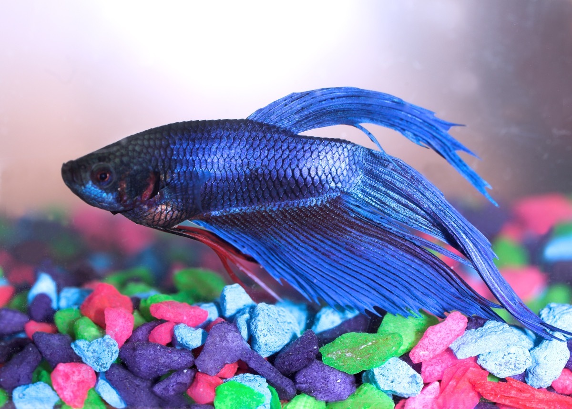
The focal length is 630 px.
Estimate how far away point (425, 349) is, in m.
0.09
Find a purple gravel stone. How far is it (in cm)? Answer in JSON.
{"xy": [154, 358], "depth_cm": 8.0}
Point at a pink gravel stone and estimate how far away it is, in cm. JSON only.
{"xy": [179, 312], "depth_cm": 8.8}
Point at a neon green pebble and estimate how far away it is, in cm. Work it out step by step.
Pixel: (360, 351)
Edges: (322, 357), (402, 343)
Size in pixels = √((402 − 322)² + (357 − 343)²) = 81 px
Physical size ≈ 1.1 cm
Distance = focal length × physical size ÷ size in pixels = 630 × 1.1 ÷ 81 = 8.6 cm
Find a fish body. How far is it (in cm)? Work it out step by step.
Pixel: (309, 201)
Edges: (65, 163), (552, 328)
Size in pixels = √((552 − 65)² + (328 − 163)²) = 514 px
Physical size ≈ 6.9 cm
Distance = focal length × physical size ÷ size in pixels = 630 × 6.9 ÷ 514 = 8.5 cm
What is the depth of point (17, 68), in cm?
9.3
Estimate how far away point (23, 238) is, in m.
0.10
